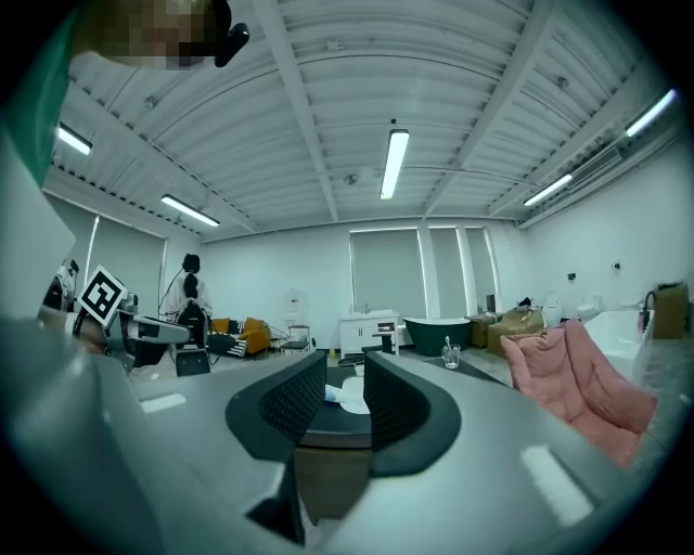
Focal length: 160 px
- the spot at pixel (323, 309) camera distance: 3.26 m
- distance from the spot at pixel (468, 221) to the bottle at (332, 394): 4.39 m
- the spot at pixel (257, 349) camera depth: 2.72 m
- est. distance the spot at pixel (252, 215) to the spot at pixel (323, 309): 2.47 m
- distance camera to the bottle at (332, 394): 0.50 m
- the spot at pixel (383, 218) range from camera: 3.18 m
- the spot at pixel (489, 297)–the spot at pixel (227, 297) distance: 6.16 m
